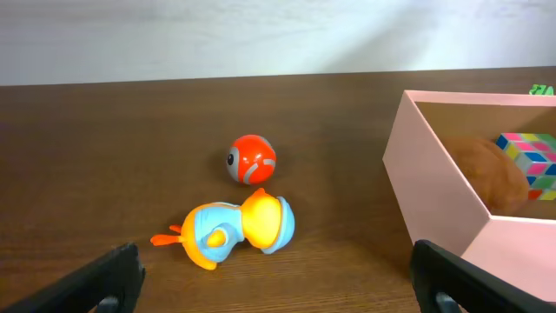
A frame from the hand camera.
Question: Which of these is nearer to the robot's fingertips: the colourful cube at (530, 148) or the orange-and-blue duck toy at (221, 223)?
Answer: The orange-and-blue duck toy.

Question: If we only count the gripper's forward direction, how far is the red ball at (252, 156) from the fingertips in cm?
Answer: 20.8cm.

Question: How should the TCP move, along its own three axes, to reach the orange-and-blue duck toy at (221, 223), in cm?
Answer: Left by 4.9cm, down by 8.2cm, forward by 11.8cm.

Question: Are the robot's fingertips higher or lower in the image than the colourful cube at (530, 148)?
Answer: Lower.

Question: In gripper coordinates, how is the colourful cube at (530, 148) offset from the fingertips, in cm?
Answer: Right by 27.7cm, down by 5.4cm, forward by 21.1cm.

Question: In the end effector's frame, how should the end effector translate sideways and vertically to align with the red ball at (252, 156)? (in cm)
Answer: Left by 3.0cm, down by 6.4cm.

